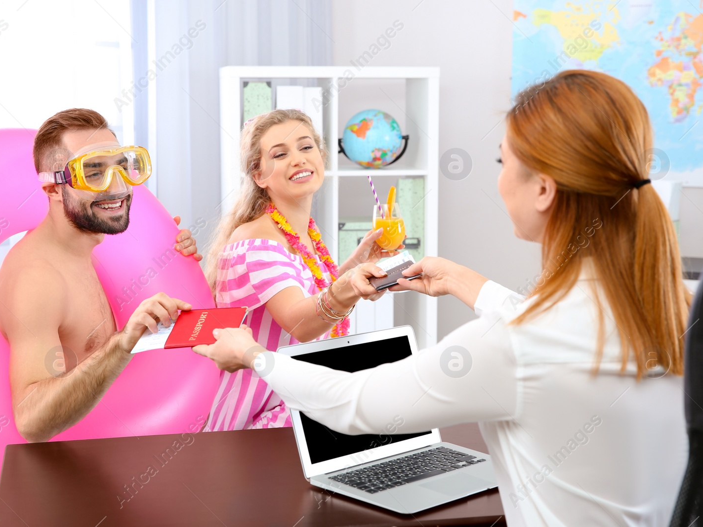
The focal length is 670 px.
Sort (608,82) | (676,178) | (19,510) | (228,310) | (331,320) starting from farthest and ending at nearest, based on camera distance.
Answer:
(676,178) > (331,320) > (228,310) > (19,510) > (608,82)

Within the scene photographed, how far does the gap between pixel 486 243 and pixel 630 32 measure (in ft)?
4.00

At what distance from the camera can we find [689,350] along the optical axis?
703 millimetres

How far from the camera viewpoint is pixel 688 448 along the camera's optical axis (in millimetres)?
758

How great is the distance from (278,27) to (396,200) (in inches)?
38.8

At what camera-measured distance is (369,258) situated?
1998 mm

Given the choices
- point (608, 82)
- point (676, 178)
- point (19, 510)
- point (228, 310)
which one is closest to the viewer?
point (608, 82)

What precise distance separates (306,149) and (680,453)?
1328 millimetres

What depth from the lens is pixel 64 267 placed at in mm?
1584

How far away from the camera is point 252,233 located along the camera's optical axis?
181 cm

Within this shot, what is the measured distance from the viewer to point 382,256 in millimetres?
1997

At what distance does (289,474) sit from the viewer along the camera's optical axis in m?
1.19

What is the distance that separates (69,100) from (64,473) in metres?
1.97

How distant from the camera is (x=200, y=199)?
312 centimetres

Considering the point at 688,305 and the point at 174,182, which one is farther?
the point at 174,182

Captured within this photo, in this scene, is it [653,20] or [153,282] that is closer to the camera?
[153,282]

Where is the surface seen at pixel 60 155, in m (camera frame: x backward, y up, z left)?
(-1.57, 0.25, 0.68)

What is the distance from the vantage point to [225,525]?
101 centimetres

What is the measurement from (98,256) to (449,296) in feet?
7.46

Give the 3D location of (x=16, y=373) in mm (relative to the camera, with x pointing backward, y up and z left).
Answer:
(-1440, -233, 714)

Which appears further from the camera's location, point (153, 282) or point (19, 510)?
point (153, 282)

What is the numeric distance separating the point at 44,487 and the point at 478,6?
3.05 m

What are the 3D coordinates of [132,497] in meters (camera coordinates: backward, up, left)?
(-1.10, -0.38, 0.36)
